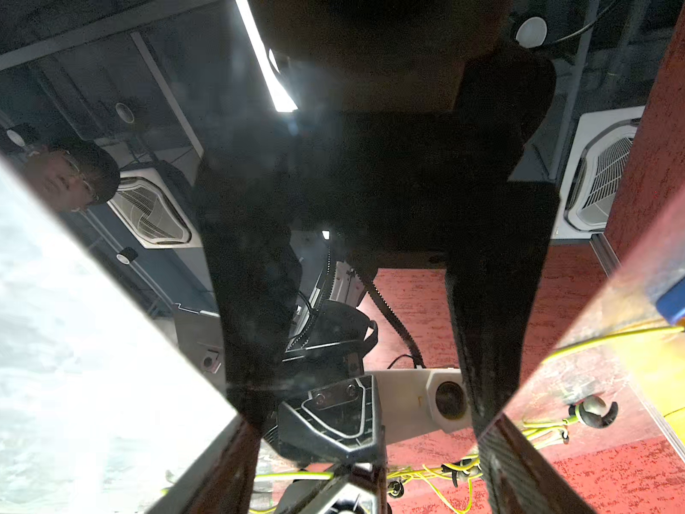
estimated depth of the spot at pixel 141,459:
14 cm
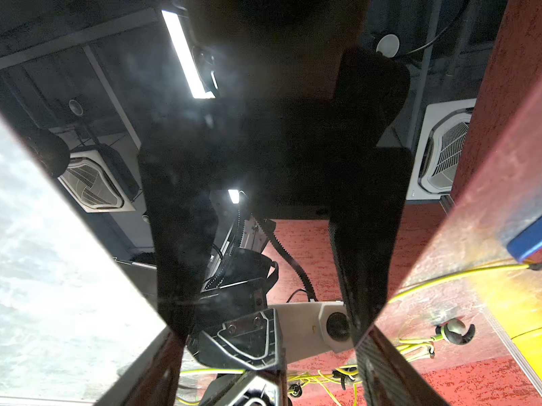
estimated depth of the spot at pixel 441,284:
13 cm
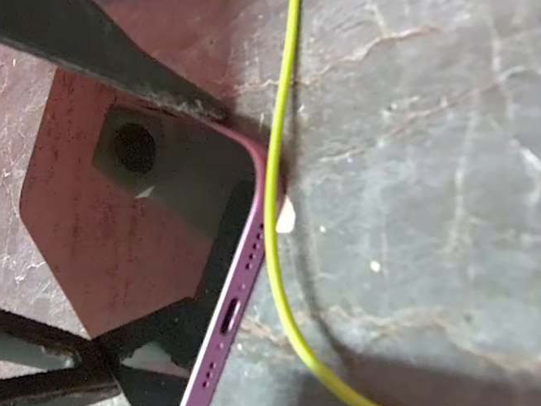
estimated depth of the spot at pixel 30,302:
23 cm
